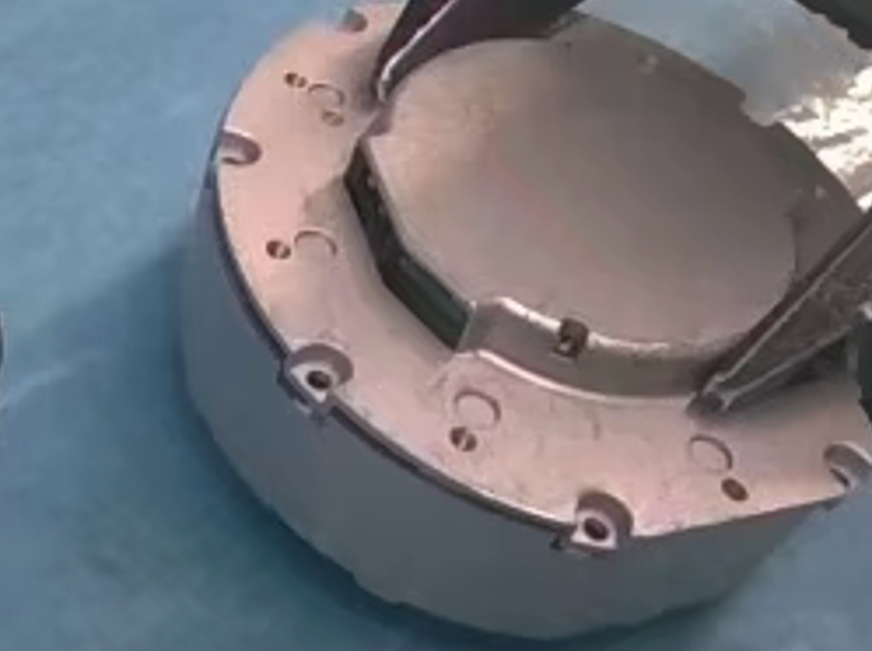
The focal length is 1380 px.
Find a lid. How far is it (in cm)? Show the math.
Pixel: (593, 201)
Opposite edges: (438, 61), (729, 345)
Span in pixels = √((729 − 438)² + (345 − 61)²) = 407 px
Real span ≈ 5.5 cm
Distance = focal length × real span ÷ span in pixels = 1380 × 5.5 ÷ 407 = 18.6 cm
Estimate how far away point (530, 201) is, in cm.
17.6
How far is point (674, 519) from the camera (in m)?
0.153
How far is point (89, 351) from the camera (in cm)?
19.0
